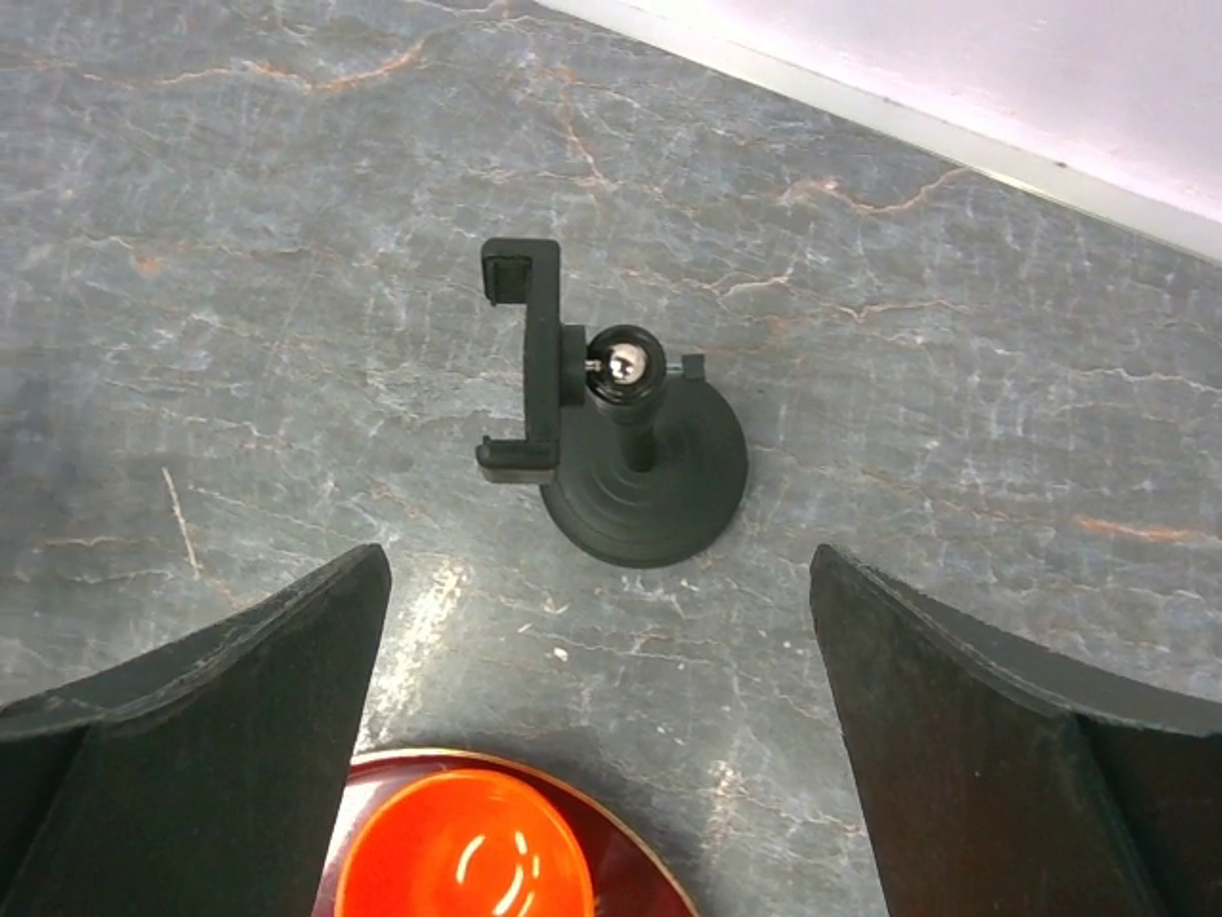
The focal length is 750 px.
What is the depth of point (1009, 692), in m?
0.078
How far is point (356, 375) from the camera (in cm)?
43.5
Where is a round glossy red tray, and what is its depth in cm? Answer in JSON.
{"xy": [634, 887], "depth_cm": 35.2}
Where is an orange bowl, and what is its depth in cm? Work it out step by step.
Position in the image: (468, 841)
Edge pixels: (354, 843), (577, 843)
Size in pixels = 577 − 354 = 223 px
True size ≈ 9.8 cm
Distance = focal length × true size / size in pixels = 750 × 9.8 / 223 = 33.0 cm
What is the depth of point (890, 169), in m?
0.432
